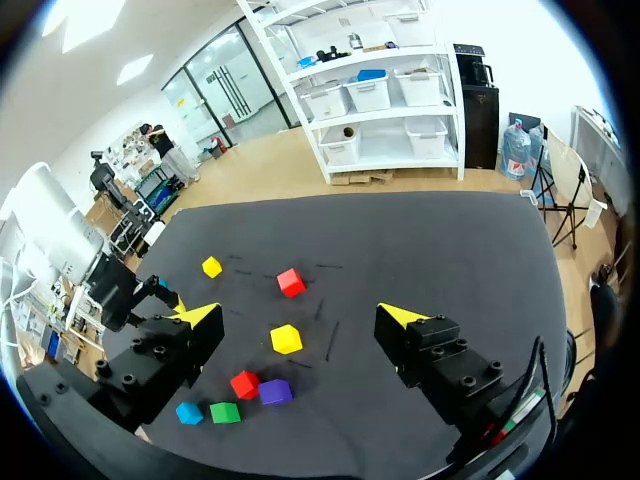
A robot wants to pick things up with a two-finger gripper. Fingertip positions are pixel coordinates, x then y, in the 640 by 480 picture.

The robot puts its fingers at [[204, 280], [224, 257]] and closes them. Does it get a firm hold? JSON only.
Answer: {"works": true}

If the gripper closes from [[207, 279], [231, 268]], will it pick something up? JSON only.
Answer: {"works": false, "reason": "slips"}

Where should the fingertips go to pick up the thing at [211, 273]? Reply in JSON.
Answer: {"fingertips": [[206, 283], [221, 256]]}

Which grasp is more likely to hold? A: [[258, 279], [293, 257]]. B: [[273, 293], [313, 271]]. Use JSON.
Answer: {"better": "B", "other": "misses"}

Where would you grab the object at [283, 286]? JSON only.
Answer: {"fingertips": [[279, 292], [308, 277]]}

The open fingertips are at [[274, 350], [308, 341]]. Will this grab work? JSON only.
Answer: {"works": true}

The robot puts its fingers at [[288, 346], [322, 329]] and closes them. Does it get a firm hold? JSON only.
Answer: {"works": false, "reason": "finger_hits_object"}

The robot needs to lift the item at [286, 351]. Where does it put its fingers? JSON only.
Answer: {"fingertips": [[280, 320], [288, 368]]}

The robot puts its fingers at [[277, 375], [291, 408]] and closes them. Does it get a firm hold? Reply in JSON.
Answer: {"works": true}

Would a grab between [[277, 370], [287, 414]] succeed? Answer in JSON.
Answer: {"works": true}

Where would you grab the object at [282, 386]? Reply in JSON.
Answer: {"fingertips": [[276, 378], [284, 408]]}

